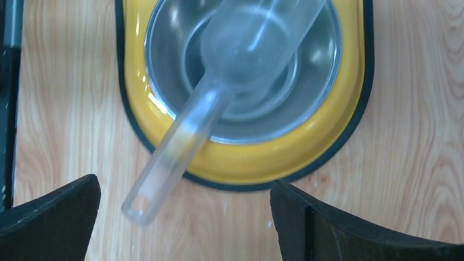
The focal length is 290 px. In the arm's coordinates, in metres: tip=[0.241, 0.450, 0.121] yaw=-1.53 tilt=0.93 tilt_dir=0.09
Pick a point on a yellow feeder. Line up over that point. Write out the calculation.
Yellow feeder: at (281, 131)
Where the gripper would land: (197, 174)
Error right in the image ≈ 0.061 m
Error up in the image ≈ 0.032 m
Image right, in the arm's axes = (cos(yaw), sin(yaw)) = (cos(-1.53), sin(-1.53)) = (0.041, -0.999)
Image up, in the arm's axes = (-sin(yaw), cos(yaw)) = (0.999, 0.041)
Move = error right · image right + error up · image up = 0.061 · (0.041, -0.999) + 0.032 · (0.999, 0.041) = (0.034, -0.060) m
Goal = tip + move = (0.241, 0.450) + (0.034, -0.060) = (0.275, 0.390) m
Length of the move = √(0.034² + (-0.060)²) = 0.069 m
Already lined up (within 0.02 m)? 0.069 ≥ 0.02, so no
